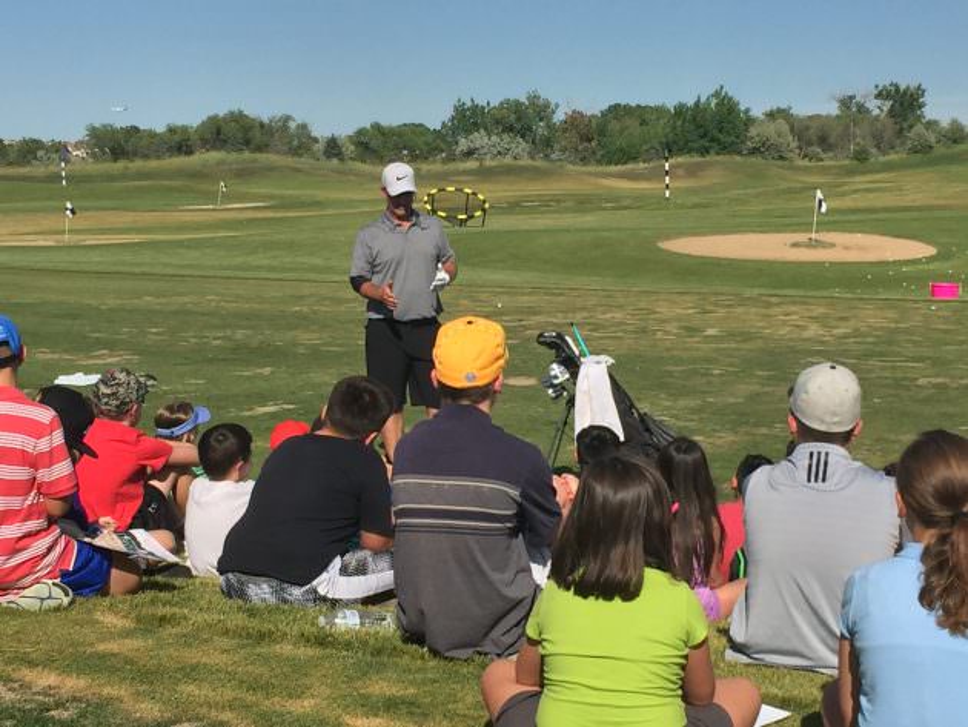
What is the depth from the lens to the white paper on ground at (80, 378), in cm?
1033.6
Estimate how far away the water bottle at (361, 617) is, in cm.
551.6
